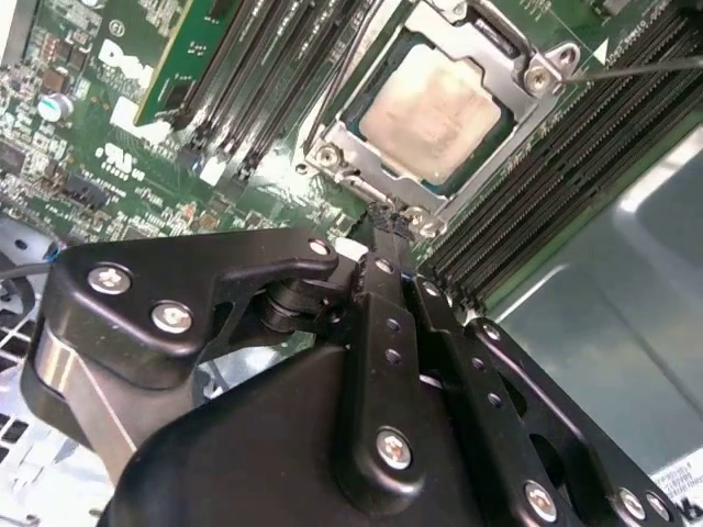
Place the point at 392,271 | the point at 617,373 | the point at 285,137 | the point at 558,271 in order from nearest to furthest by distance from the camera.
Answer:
the point at 392,271
the point at 617,373
the point at 285,137
the point at 558,271

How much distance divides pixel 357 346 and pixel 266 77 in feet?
0.391

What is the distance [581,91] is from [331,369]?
15.2 cm

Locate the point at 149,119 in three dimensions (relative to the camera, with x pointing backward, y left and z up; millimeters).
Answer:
(-144, 67, 48)

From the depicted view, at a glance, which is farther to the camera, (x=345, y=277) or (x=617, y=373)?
(x=617, y=373)

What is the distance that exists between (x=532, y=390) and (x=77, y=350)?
94mm

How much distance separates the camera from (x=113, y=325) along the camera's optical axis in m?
0.064

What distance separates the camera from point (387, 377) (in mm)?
76

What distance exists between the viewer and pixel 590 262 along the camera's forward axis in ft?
0.609

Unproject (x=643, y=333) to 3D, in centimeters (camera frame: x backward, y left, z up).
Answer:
(-15.1, -10.3, -2.5)

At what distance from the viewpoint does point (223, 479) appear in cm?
5.4

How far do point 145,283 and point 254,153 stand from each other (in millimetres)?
113

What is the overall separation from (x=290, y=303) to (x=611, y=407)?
117 mm

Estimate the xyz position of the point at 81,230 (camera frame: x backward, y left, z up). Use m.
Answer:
(-0.198, 0.122, 0.014)

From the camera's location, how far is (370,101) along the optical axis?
0.533ft

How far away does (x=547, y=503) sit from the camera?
6.6cm

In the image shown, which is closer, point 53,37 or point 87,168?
point 53,37

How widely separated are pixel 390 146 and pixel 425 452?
0.128 m

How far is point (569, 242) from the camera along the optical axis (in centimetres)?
19.9

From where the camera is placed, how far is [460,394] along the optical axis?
3.33 inches

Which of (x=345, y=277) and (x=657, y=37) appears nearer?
(x=345, y=277)

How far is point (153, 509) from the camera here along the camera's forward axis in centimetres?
4.7

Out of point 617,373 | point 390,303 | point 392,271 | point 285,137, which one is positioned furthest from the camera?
point 285,137
